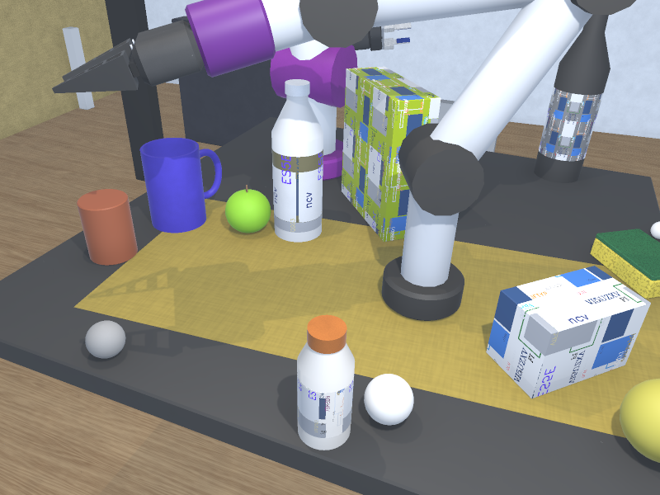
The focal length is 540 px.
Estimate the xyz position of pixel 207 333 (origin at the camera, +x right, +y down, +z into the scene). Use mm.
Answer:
(-128, 90, 566)

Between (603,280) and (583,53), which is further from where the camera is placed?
(583,53)

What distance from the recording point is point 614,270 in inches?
26.78

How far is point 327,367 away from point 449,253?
23.1cm

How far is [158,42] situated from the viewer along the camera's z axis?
443 mm

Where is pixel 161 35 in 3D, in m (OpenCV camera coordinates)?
(-0.141, -0.177, 0.451)

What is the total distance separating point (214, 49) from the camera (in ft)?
1.540

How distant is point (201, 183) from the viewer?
74.4 cm

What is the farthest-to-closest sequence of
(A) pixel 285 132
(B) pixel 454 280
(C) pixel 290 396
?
1. (A) pixel 285 132
2. (B) pixel 454 280
3. (C) pixel 290 396

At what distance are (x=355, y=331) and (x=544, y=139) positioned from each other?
0.550m

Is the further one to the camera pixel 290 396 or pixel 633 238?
pixel 633 238

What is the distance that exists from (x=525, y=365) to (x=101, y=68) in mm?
450

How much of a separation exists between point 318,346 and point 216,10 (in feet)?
0.979

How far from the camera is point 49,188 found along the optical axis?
7.846 ft

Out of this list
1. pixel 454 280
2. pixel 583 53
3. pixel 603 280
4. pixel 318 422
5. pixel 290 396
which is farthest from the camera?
pixel 583 53

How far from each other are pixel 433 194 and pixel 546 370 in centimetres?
19.0

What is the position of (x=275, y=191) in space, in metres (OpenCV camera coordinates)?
(-0.071, -0.073, 0.708)

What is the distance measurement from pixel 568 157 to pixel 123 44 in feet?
2.333

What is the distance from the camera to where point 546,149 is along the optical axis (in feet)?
2.995

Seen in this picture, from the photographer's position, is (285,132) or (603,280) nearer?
(603,280)

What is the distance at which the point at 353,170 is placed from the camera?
80.3 cm

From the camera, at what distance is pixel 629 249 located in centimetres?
67.2

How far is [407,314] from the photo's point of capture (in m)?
0.590
